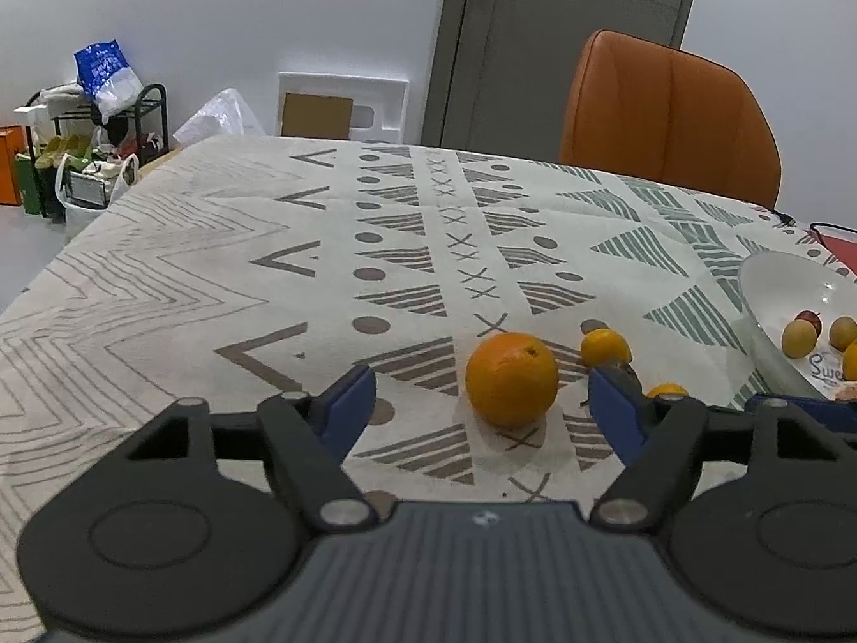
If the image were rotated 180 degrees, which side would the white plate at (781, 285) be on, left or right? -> left
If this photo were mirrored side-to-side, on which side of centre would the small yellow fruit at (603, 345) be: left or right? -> left
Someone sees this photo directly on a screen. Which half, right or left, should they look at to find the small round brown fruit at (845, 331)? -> right
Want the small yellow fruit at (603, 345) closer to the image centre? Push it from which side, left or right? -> right
